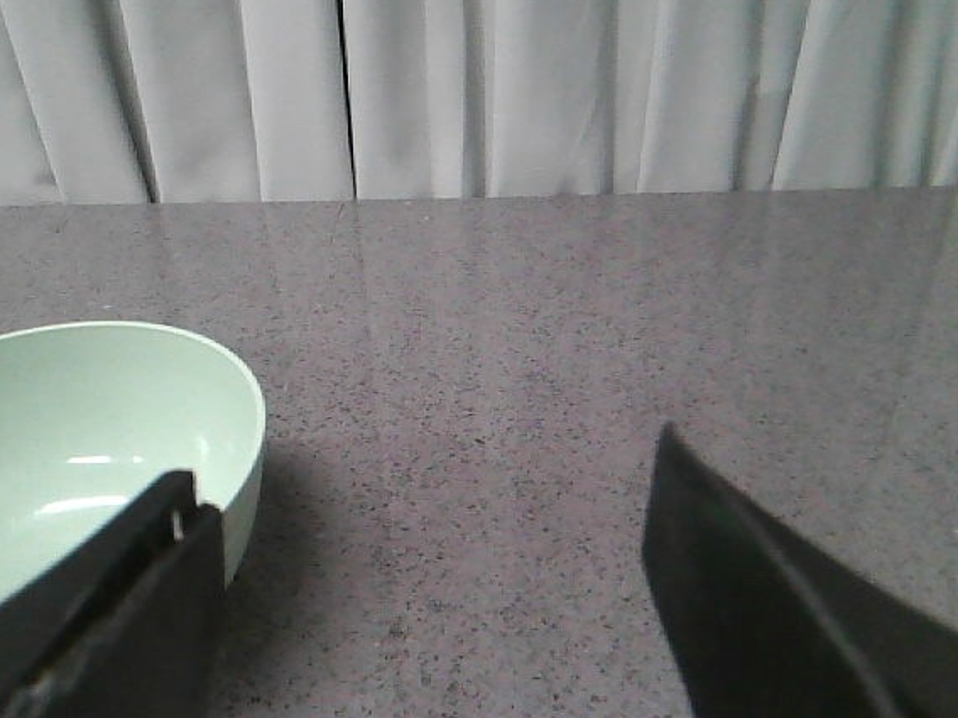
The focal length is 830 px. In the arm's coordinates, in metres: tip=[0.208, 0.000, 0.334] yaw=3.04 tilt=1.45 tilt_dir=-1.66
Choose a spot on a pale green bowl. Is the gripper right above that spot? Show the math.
Pale green bowl: pixel (17, 440)
Spot straight below the gripper: below the image
Gap right in the image ≈ -0.216 m
Gap up in the image ≈ 0.250 m
Image right, in the arm's axes = (cos(yaw), sin(yaw)) = (cos(3.04), sin(3.04)) = (-0.995, 0.101)
Image up, in the arm's axes = (-sin(yaw), cos(yaw)) = (-0.101, -0.995)
Move = gap right * image right + gap up * image up = -0.216 * (-0.995, 0.101) + 0.250 * (-0.101, -0.995) = (0.190, -0.271) m
Target = tip + move = (0.208, 0.000) + (0.190, -0.271) = (0.398, -0.271) m
Length of the move = sqrt(0.190^2 + (-0.271)^2) = 0.331 m
Lined up (within 0.02 m)? 0.331 >= 0.02, so no
